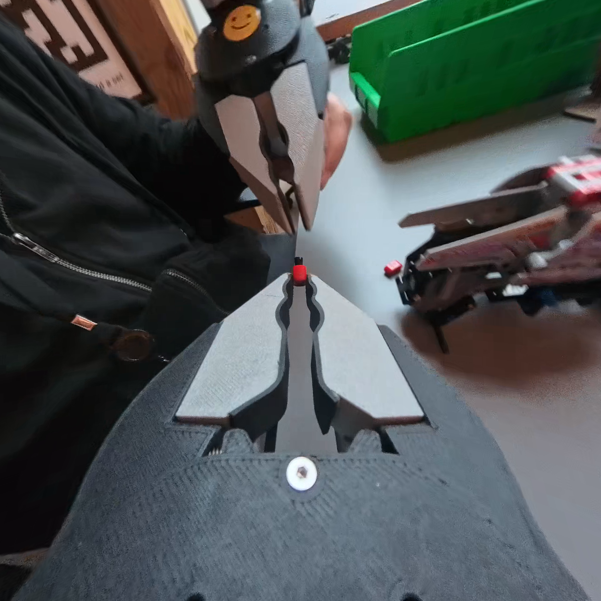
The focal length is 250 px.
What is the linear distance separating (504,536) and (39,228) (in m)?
0.326

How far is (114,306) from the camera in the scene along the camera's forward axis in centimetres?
23.5

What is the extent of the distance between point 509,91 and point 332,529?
0.499m

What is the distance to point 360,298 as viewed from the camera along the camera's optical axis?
0.746ft

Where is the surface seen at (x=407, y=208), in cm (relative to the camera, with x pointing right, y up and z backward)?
(11.9, 10.3, -28.1)

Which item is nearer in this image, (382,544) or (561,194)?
(382,544)

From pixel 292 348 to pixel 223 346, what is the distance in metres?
0.135

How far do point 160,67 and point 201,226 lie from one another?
734 mm

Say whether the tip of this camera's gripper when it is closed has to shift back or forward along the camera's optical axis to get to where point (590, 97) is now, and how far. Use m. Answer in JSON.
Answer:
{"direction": "forward", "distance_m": 0.152}

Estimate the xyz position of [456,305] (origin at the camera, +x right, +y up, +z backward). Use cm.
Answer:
(10.7, -0.4, -17.2)

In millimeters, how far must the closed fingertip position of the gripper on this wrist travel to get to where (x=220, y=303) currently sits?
155

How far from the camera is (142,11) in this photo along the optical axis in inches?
25.74

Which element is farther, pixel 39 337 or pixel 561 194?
pixel 39 337

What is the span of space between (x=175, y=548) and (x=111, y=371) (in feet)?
0.775

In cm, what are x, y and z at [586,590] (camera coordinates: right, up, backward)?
(12.4, -12.6, -10.9)

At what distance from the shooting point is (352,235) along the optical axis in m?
0.279

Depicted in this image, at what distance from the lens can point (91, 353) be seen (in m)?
0.216

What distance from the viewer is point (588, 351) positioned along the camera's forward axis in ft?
0.523

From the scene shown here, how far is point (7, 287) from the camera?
0.608 feet

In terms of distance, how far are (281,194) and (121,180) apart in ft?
0.858

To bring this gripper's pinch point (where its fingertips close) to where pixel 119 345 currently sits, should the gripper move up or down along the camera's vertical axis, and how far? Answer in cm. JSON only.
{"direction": "down", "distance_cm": 5.3}

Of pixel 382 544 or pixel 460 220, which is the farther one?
pixel 460 220

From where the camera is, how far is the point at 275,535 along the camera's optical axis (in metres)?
0.042

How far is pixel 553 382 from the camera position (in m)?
0.155

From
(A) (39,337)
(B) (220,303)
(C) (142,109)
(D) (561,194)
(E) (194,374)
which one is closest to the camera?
(E) (194,374)

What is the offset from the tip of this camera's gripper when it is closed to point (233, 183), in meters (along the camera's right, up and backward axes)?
(-0.094, 0.151, -0.203)

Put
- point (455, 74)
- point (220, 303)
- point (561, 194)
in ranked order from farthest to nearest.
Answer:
point (455, 74) → point (220, 303) → point (561, 194)
